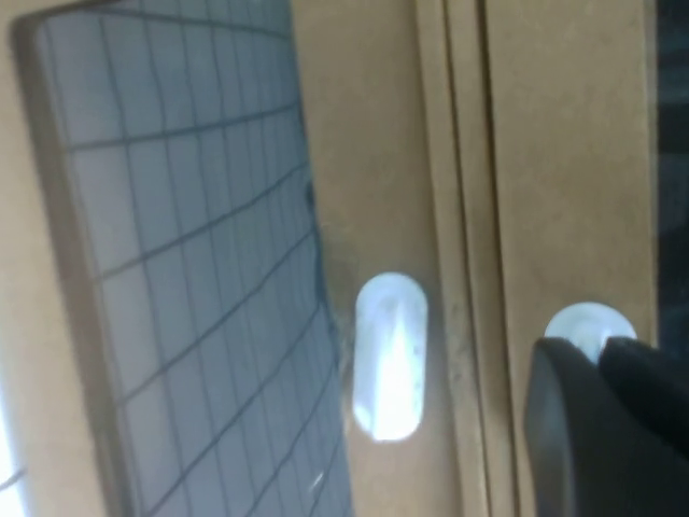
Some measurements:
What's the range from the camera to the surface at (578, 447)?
About 62 millimetres.
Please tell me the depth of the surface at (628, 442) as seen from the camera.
About 65 millimetres.
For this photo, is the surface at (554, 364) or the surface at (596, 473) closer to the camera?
The surface at (596, 473).
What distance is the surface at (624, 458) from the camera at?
About 58 millimetres.
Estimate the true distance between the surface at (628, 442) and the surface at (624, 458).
About 8 millimetres.
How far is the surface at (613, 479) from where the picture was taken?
About 48 millimetres.
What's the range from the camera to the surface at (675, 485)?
About 47 millimetres.
